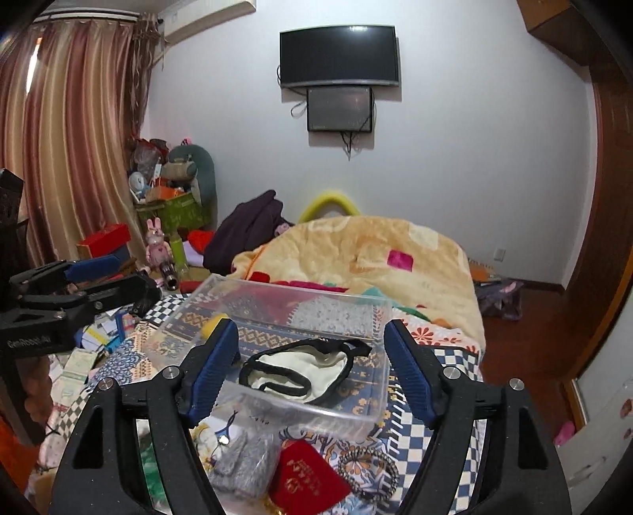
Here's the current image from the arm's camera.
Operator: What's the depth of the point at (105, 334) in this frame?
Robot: 0.602 m
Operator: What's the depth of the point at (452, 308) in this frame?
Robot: 0.557 m
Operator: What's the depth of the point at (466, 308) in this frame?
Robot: 0.561 m
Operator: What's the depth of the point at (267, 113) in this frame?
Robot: 1.421 m
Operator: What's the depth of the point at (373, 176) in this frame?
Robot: 1.452 m
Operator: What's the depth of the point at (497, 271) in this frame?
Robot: 1.460 m
